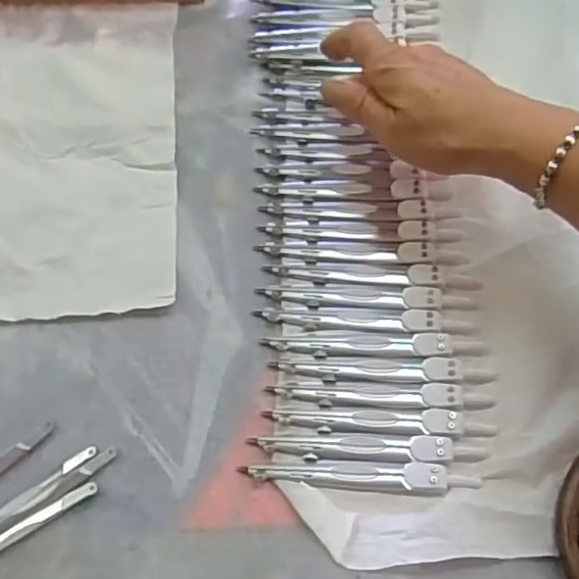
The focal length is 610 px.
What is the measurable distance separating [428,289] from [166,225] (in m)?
0.172

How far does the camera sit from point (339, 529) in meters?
0.302

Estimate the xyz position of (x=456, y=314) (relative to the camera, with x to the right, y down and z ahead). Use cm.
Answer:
(10.5, 1.6, 37.0)

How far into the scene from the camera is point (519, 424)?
332mm

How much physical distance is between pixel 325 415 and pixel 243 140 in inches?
7.95

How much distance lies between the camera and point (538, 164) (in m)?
0.289

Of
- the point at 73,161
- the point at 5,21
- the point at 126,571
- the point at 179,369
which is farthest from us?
the point at 5,21

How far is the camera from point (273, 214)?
0.407 metres

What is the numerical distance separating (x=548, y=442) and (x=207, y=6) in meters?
0.402

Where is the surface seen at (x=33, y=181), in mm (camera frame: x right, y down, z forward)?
(-163, -68, 416)

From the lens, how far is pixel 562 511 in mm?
304

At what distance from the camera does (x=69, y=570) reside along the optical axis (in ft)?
1.017

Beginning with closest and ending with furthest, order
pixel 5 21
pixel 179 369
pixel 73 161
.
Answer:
pixel 179 369 < pixel 73 161 < pixel 5 21

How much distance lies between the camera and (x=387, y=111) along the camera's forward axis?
0.338 meters

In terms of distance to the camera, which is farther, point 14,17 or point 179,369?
point 14,17

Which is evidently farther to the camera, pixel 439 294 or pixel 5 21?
pixel 5 21

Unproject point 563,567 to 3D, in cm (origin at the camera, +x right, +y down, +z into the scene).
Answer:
(14.3, 14.5, 29.5)

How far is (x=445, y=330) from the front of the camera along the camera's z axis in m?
0.362

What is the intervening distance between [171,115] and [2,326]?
175mm

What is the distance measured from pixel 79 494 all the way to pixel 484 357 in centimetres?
24.2

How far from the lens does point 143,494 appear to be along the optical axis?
0.330 metres

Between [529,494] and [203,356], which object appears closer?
[529,494]

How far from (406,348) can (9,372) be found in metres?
0.233
